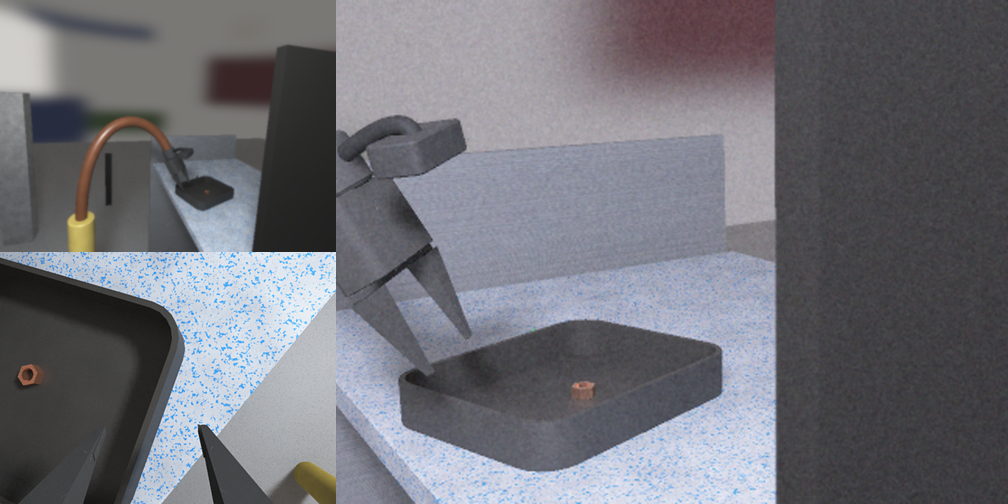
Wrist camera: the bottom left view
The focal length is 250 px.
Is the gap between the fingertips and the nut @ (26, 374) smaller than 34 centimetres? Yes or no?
yes
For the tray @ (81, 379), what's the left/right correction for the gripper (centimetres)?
left 7.3 centimetres
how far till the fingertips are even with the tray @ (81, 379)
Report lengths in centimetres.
10.4 centimetres
